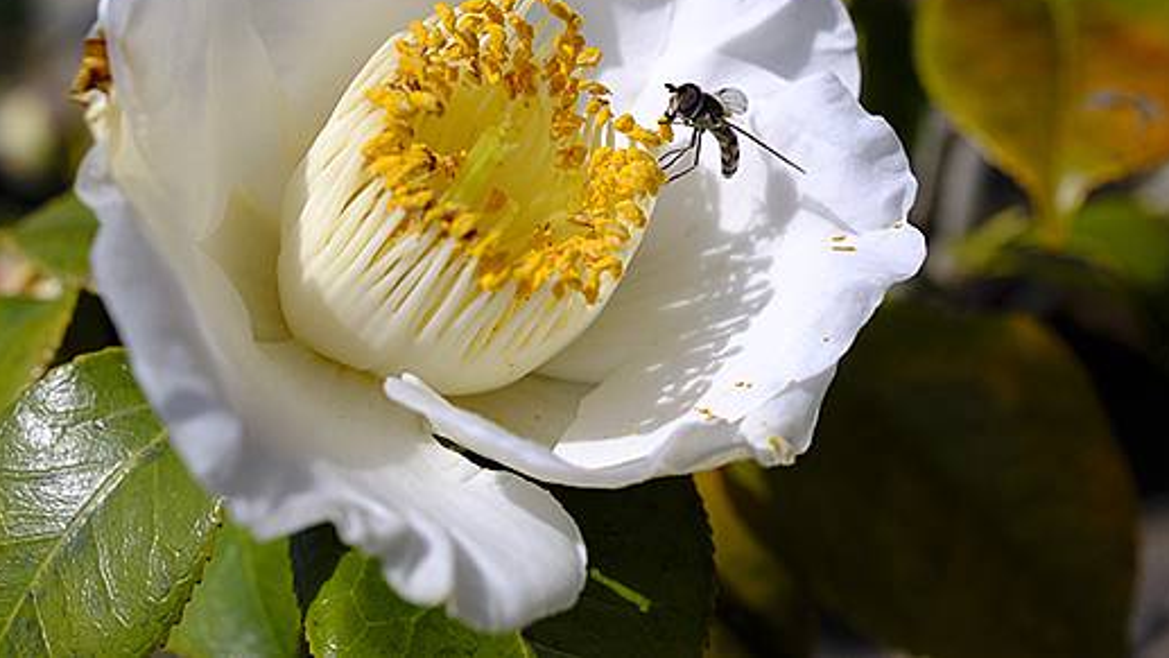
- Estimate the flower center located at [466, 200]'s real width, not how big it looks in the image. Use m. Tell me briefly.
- I'd say 0.027 metres.
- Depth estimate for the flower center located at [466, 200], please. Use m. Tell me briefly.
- Approximately 0.198 metres.
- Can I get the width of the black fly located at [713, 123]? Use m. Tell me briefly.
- It's about 0.009 metres across.
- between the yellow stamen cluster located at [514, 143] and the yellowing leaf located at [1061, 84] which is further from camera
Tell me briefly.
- The yellowing leaf is further away.
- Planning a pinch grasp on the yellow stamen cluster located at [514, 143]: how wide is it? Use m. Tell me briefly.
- roughly 0.028 metres
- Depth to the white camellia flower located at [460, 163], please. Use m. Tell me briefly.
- Depth: 0.198 metres.
